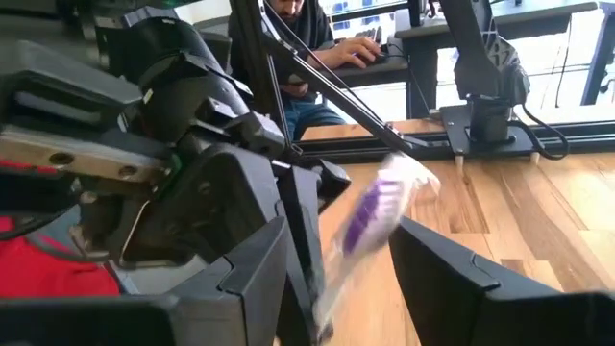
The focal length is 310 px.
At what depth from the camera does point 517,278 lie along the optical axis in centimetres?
6.2

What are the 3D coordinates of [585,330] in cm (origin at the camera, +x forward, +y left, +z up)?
(3.8, -3.4, -2.0)

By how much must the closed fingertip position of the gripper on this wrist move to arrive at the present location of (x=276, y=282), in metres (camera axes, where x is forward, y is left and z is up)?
(-0.025, 0.021, -0.011)

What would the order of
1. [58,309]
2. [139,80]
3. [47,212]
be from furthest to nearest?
[139,80]
[47,212]
[58,309]

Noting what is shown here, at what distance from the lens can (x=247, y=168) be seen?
0.13 metres

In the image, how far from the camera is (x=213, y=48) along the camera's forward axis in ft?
0.74

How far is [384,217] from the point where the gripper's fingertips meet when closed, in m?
0.02

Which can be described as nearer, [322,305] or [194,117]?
[322,305]

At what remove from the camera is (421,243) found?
0.08 metres

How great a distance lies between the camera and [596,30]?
6.663 ft

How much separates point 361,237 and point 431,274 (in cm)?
3.0

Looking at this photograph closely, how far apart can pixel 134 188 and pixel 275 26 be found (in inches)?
17.01

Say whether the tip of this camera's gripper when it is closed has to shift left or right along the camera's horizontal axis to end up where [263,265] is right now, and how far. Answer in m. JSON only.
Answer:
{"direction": "left", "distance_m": 0.022}

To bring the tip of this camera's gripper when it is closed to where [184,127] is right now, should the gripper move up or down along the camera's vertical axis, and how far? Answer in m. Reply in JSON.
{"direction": "up", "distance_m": 0.040}

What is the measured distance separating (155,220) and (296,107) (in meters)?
1.26

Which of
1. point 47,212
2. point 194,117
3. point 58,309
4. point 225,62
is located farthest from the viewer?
point 225,62

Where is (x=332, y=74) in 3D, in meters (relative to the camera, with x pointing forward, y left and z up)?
(0.572, -0.034, 0.181)

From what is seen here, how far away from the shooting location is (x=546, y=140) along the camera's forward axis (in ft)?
1.56

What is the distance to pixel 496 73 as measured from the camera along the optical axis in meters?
0.43

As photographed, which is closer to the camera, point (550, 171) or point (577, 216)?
point (577, 216)

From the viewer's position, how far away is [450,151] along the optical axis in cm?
50.5

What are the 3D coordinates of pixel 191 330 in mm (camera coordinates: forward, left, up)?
(39, 15, -20)

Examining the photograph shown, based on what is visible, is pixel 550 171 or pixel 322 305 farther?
pixel 550 171

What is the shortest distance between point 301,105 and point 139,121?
1236 mm

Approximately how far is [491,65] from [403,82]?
0.49m

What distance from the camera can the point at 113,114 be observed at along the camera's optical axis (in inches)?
4.03
